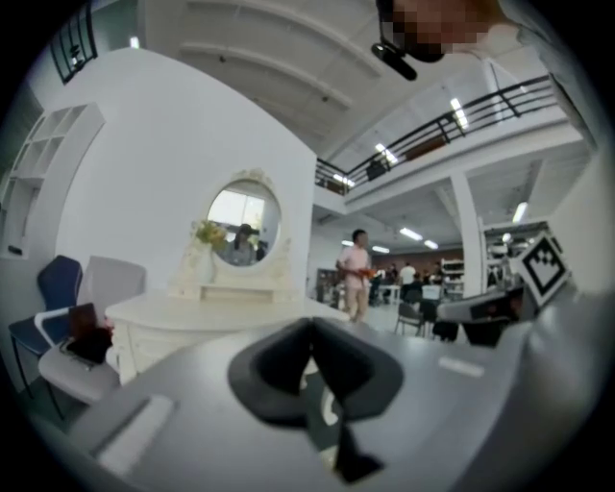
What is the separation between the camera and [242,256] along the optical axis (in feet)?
2.616

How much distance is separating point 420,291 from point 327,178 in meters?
4.175

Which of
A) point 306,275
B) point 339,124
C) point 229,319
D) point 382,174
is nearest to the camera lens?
point 229,319

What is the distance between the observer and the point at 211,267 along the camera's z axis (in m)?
0.646

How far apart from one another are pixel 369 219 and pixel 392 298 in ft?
11.165

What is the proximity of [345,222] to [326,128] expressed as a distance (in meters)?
3.289

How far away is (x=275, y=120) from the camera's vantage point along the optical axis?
3.044 ft

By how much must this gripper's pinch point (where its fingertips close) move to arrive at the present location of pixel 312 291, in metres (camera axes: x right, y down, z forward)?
(0.095, 1.211, 3.901)

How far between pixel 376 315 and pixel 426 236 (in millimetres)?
3755

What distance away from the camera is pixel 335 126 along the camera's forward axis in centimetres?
381.4

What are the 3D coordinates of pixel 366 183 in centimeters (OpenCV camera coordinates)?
(116.9, -131.5, 268.5)

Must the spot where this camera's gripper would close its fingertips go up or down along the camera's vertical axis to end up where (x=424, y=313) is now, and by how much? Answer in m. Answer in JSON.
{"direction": "down", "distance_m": 1.138}

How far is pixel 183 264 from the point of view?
602mm

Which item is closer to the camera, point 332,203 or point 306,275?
point 306,275

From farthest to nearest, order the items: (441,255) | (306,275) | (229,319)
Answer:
(441,255) → (306,275) → (229,319)

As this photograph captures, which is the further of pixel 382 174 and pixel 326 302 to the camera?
pixel 326 302

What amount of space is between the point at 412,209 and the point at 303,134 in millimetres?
4244

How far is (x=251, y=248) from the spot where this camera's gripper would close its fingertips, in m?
0.806

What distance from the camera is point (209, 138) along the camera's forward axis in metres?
0.675

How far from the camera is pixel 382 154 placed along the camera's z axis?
2734mm

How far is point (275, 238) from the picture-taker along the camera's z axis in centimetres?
90.5

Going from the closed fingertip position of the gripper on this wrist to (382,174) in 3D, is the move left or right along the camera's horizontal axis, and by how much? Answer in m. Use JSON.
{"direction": "right", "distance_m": 1.472}

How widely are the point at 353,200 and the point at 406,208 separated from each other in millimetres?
1290

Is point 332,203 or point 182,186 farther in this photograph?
point 332,203

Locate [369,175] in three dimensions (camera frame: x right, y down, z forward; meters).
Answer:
(1.341, -1.608, 2.881)

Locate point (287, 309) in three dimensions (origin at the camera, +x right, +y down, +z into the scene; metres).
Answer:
(-0.103, 0.302, 0.659)

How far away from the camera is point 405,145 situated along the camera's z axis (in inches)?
88.58
